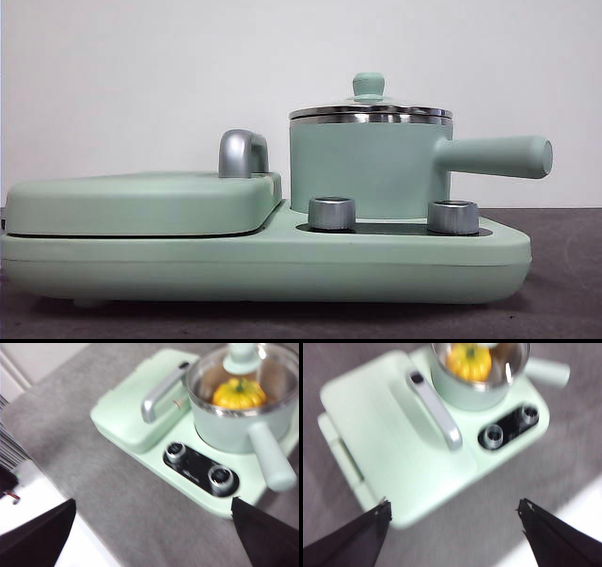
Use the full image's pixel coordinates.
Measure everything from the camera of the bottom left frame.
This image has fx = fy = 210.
Operator: Euclidean distance, fingertips → the yellow ribbed pumpkin at <239, 394>? A rough figure will do.
Robot: About 28 centimetres.
